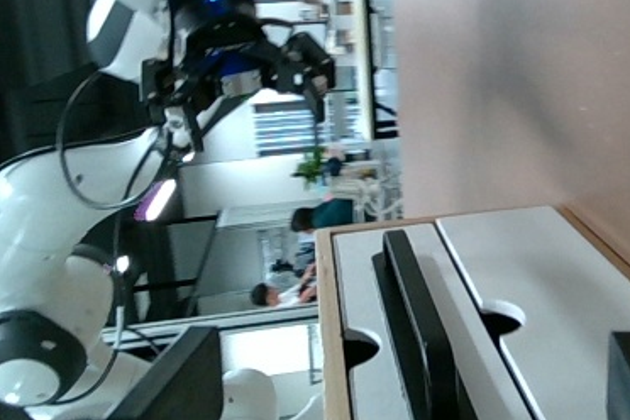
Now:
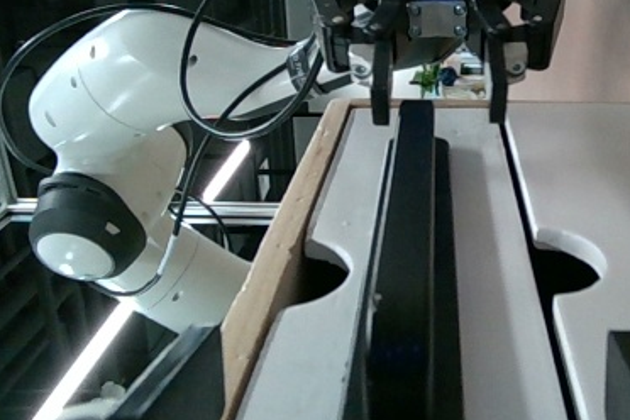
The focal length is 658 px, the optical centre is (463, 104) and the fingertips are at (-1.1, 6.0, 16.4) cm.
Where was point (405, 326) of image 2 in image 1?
[443, 353]
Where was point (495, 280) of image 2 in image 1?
[466, 336]
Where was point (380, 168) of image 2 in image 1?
[372, 275]
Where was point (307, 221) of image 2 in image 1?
[340, 316]
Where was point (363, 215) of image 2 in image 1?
[374, 307]
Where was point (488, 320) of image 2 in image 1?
[469, 357]
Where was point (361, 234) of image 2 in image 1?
[377, 319]
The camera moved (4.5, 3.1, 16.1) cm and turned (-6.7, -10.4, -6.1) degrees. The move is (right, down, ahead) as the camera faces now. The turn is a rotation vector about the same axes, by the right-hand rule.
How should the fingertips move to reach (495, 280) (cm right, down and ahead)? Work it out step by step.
Match in image 1: (466, 336)
Lens distortion: small
Without the rotation = (466, 336) rotated by (6.7, 10.4, 6.1) degrees = (564, 260)
Disparity in x = 564 - 495 = 69 px
Pixels from centre = 564 - 463 = 101 px
Depth = (focal length × move right - pixels from centre × move ahead) / disparity = (658 × 4.5 - 101 × 16.1) / 69 = (2961 - 1626.1) / 69 = 1334.9 / 69 = 19.3 cm
Right of the camera = (x - centre x) × depth / focal length = (495 - 463) × 19.3 / 658 = 0.9 cm
Down from the camera = (y - centre y) × depth / focal length = (280 - 104) × 19.3 / 658 = 5.2 cm
Offset = (right, down, depth) - fingertips = (0.9, 5.2, 19.3) - (-1.1, 6.0, 16.4) = (2.0, -0.8, 2.9) cm
Would the fingertips close on that exact spot? no
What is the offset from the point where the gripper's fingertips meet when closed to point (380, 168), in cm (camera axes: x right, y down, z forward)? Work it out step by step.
Match in image 1: (372, 275)
Lens distortion: small
Without the rotation = (372, 275) rotated by (6.7, 10.4, 6.1) degrees = (480, 190)
Disparity in x = 480 - 380 = 100 px
Pixels from centre = 480 - 463 = 17 px
Depth = (focal length × move right - pixels from centre × move ahead) / disparity = (658 × 4.5 - 17 × 16.1) / 100 = (2961 - 273.7) / 100 = 2687.3 / 100 = 26.9 cm
Right of the camera = (x - centre x) × depth / focal length = (380 - 463) × 26.9 / 658 = -3.4 cm
Down from the camera = (y - centre y) × depth / focal length = (168 - 104) × 26.9 / 658 = 2.6 cm
Offset = (right, down, depth) - fingertips = (-3.4, 2.6, 26.9) - (-1.1, 6.0, 16.4) = (-2.3, -3.4, 10.5) cm
Would the fingertips close on that exact spot? no
